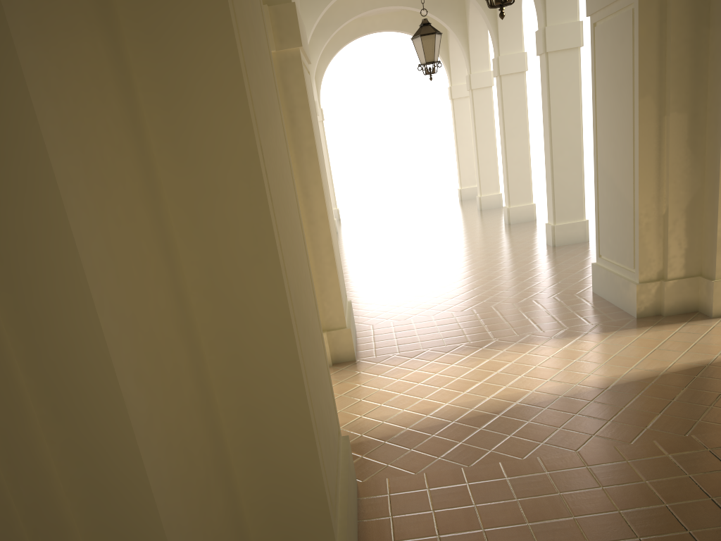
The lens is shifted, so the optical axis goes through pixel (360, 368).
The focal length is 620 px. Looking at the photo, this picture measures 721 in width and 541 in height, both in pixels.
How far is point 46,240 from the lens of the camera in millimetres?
1853

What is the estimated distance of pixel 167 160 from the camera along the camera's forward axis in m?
2.72

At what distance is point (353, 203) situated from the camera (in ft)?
96.1

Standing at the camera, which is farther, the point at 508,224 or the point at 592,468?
the point at 508,224

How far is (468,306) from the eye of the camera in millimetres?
9303

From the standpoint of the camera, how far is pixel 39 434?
2043 millimetres

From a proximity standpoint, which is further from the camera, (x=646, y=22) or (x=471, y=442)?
(x=646, y=22)

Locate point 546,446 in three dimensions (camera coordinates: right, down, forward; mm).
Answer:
(1504, 627, 4999)

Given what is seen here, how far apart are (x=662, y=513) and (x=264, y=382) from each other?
271cm

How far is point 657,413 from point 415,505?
2324 millimetres

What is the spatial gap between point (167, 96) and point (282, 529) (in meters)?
2.20

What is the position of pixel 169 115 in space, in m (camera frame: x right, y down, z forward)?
(-0.82, -1.09, 2.66)

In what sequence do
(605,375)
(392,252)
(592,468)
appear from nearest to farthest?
(592,468)
(605,375)
(392,252)

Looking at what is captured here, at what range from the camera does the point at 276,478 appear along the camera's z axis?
3263 millimetres

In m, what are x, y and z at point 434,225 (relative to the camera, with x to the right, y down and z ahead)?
(2.19, -4.24, 18.17)

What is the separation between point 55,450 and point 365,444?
3.63m

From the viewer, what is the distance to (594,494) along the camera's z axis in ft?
14.0

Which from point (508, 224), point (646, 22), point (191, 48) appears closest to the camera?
point (191, 48)

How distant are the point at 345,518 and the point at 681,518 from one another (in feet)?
6.96

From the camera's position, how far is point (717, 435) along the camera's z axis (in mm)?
4745

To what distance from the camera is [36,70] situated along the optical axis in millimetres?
1773

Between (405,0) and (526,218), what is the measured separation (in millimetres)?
7540

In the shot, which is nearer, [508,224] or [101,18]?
[101,18]
